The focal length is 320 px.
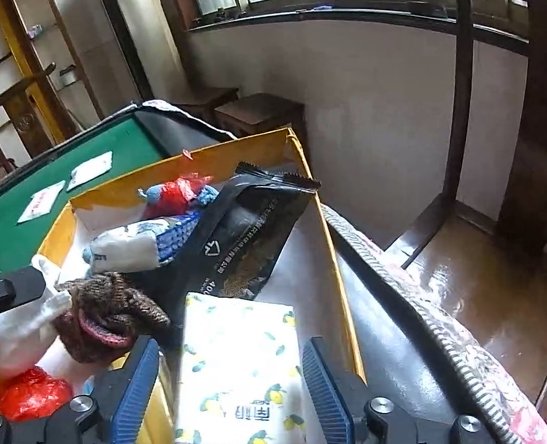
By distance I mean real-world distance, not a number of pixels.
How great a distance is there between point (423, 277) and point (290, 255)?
40.7 cm

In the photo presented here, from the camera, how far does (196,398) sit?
103mm

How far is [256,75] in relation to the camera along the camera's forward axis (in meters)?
1.453

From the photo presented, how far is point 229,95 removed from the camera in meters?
1.693

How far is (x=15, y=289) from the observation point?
0.116 meters

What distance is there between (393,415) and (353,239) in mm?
150

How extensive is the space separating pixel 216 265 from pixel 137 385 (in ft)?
0.314

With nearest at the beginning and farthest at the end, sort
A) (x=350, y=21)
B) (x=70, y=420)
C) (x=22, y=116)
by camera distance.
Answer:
(x=70, y=420) < (x=350, y=21) < (x=22, y=116)

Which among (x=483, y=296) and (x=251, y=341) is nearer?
(x=251, y=341)

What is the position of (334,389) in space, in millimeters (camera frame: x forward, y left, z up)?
(82, -19, -47)

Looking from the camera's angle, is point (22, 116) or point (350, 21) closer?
point (350, 21)

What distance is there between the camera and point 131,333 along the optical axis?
0.149m

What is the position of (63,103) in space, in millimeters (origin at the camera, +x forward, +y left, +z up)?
(1816, 1450, 923)

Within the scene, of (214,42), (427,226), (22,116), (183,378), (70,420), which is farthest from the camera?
(214,42)

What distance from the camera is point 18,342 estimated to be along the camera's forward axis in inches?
4.77

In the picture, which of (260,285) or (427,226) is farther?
(427,226)

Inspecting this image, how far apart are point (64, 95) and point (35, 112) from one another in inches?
37.38

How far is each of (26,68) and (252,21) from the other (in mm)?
1656

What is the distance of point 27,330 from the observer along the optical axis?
124 millimetres

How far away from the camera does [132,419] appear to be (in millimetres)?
70

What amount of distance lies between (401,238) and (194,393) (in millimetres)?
561

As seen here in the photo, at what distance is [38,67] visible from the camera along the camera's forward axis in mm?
1584

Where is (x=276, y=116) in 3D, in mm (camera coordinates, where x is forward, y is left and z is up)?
(1240, -20, 428)
